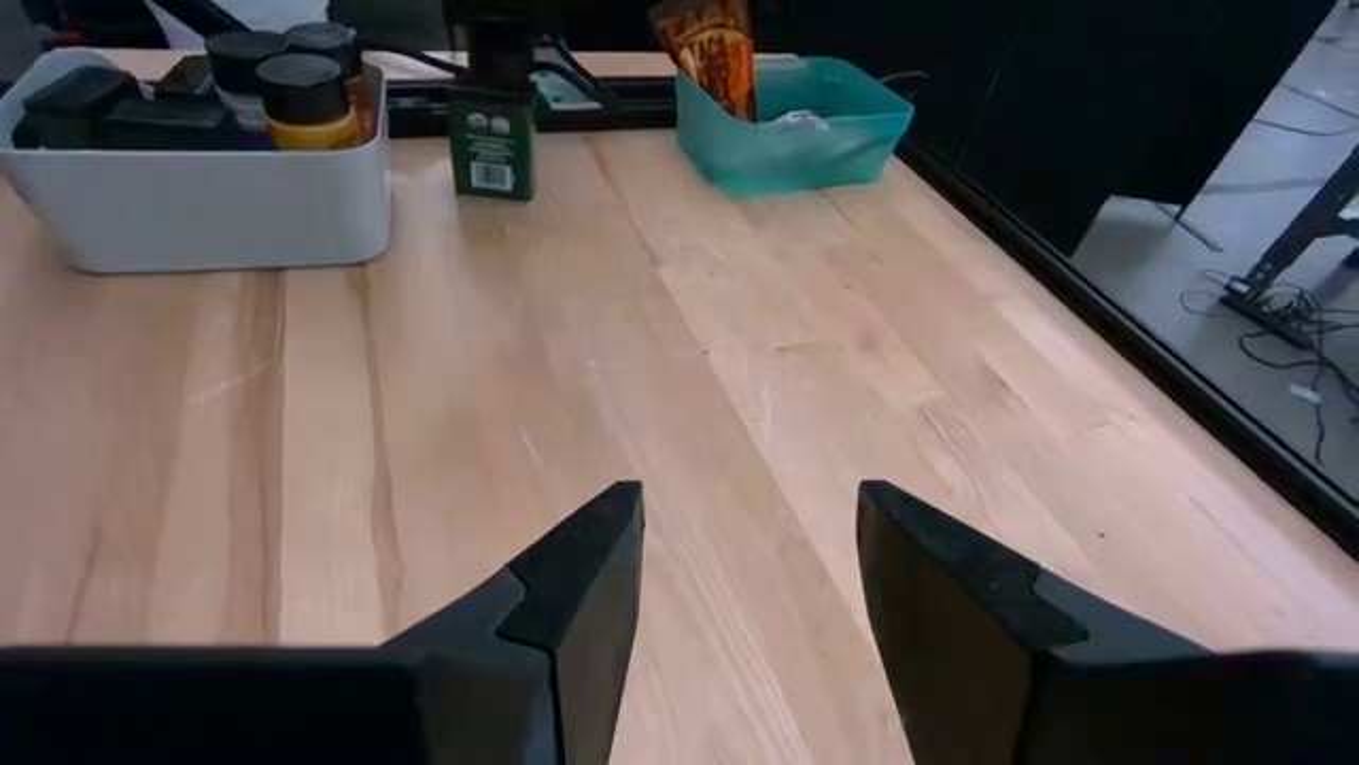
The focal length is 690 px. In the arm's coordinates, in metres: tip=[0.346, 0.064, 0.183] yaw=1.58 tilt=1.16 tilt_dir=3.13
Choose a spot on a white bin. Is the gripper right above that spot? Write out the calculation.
White bin: at (143, 211)
Going straight down, the gripper lands: below the picture
Error right in the picture ≈ -0.309 m
Error up in the picture ≈ 0.275 m
Picture right, in the arm's axes = (cos(yaw), sin(yaw)) = (cos(1.58), sin(1.58)) = (-0.009, 1.000)
Picture up, in the arm's axes = (-sin(yaw), cos(yaw)) = (-1.000, -0.009)
Move = error right × picture right + error up × picture up = -0.309 × (-0.009, 1.000) + 0.275 × (-1.000, -0.009) = (-0.272, -0.311) m
Goal = tip + move = (0.346, 0.064) + (-0.272, -0.311) = (0.074, -0.247) m
Distance to move = √((-0.272)² + (-0.311)²) = 0.413 m
Lined up (within 0.02 m)? 0.413 ≥ 0.02, so no
